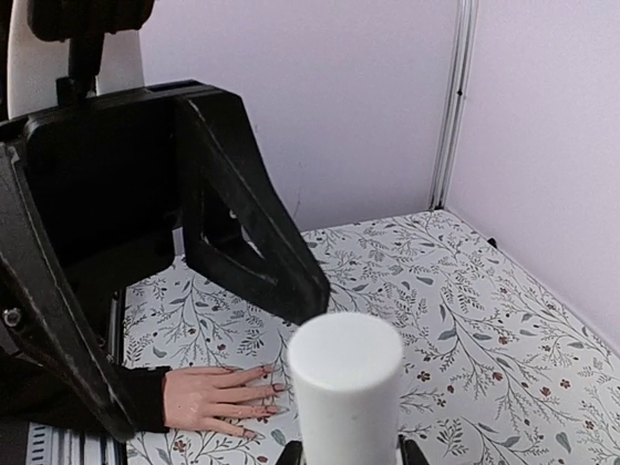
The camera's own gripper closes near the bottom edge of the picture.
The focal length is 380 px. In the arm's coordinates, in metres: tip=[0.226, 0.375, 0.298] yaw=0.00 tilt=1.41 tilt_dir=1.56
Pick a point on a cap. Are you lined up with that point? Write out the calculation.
Cap: pixel (345, 404)
Spot straight below the gripper: below the picture
Error right in the picture ≈ -0.005 m
Error up in the picture ≈ -0.020 m (measured parallel to the ground, though from here the point appears above the landing spot)
Picture right, in the arm's axes = (cos(yaw), sin(yaw)) = (cos(0.00), sin(0.00)) = (1.000, 0.000)
Picture up, in the arm's axes = (-sin(yaw), cos(yaw)) = (0.000, 1.000)
Move = error right · picture right + error up · picture up = -0.005 · (1.000, 0.000) + (-0.020) · (0.000, 1.000) = (-0.005, -0.020) m
Target = tip + move = (0.226, 0.375) + (-0.005, -0.020) = (0.221, 0.355) m
Length of the move = √((-0.005)² + (-0.020)²) = 0.021 m
Lined up (within 0.02 m)? 0.021 ≥ 0.02, so no
